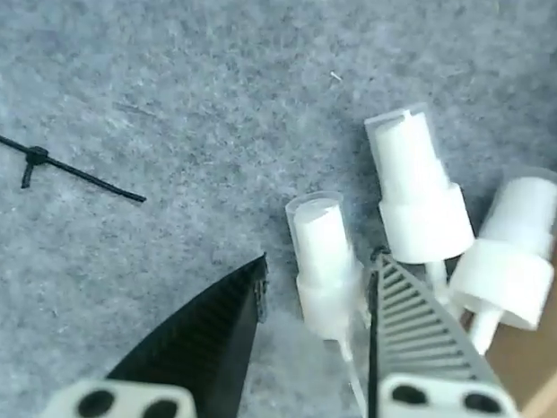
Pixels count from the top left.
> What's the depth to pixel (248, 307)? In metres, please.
The camera is 0.115 metres from pixel (248, 307).
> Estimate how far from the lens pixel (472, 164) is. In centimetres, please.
12.2 centimetres from the camera.
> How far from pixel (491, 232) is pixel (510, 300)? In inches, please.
roughly 0.7 inches
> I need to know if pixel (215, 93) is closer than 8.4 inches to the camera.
Yep
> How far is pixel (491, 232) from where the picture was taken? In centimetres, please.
About 10.9 centimetres.
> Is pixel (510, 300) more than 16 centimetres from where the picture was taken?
Nope
